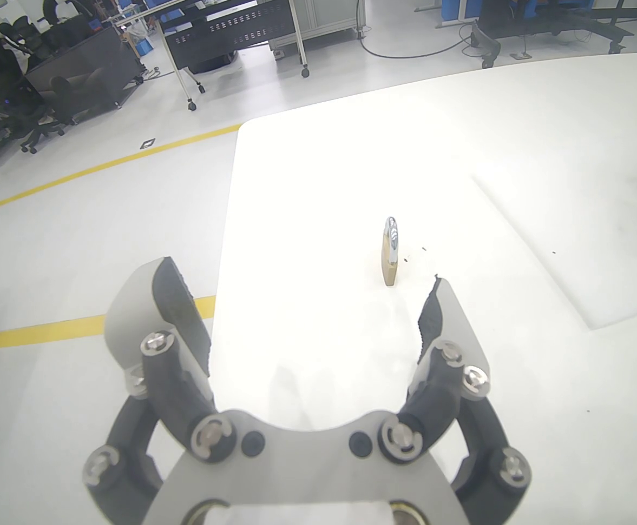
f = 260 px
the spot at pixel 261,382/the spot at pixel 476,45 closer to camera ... spot at pixel 261,382
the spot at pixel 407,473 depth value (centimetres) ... 5.8
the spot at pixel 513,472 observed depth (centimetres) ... 6.2
